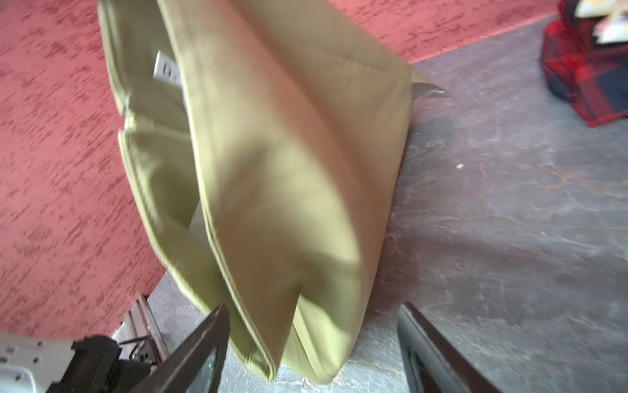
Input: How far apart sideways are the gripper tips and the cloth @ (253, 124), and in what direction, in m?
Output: Should be 0.026 m to the left.
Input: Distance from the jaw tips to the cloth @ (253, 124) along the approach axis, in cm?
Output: The cloth @ (253, 124): 4.9 cm.
